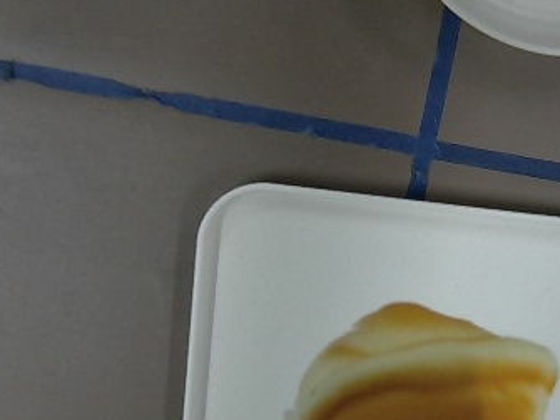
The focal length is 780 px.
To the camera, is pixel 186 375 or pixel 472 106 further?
pixel 186 375

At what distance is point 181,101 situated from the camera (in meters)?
0.41

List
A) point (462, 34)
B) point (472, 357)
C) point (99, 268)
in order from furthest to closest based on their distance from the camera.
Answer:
point (99, 268) → point (462, 34) → point (472, 357)

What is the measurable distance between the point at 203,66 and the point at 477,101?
0.464ft

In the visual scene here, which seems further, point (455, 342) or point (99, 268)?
point (99, 268)

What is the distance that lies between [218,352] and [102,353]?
63mm

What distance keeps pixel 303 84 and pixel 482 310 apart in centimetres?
15.7

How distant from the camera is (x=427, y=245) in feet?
1.36

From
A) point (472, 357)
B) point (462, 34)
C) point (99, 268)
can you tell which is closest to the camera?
point (472, 357)

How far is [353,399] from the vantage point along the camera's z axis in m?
0.14

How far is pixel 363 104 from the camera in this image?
40.1 centimetres

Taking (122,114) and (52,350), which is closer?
(122,114)

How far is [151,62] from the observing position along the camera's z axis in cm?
40.1

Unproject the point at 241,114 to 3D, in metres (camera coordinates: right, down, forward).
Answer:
(-0.019, -0.049, 0.405)

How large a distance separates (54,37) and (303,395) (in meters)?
0.30

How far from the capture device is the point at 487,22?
1.202 feet

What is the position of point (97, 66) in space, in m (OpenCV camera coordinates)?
(-0.091, -0.072, 0.403)

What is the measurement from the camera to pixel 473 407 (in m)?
0.14

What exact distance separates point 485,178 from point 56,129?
0.22m

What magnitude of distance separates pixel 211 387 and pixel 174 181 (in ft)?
0.38

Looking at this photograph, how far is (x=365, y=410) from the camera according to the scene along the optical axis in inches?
5.43

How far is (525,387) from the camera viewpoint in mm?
138

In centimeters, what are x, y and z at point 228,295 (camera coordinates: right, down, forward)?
(-2.8, 4.6, 42.3)
